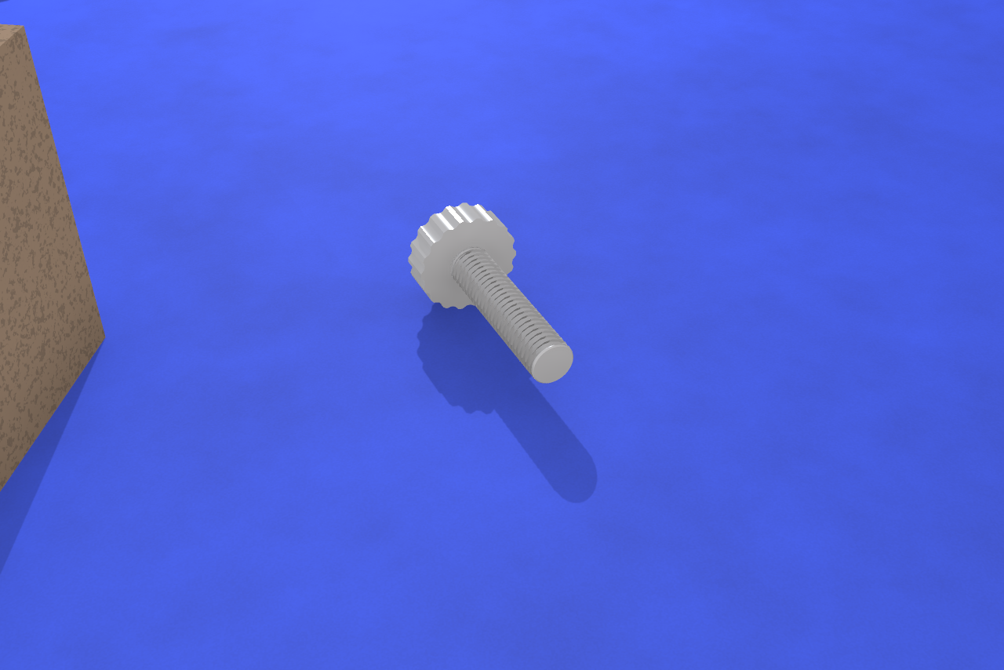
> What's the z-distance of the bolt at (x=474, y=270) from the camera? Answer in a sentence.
I'd say 430 mm.
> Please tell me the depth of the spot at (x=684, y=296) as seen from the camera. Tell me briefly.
About 459 mm from the camera.
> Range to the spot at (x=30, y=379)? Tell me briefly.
About 392 mm.
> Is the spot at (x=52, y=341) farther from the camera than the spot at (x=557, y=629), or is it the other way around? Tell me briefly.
Looks like the spot at (x=52, y=341).
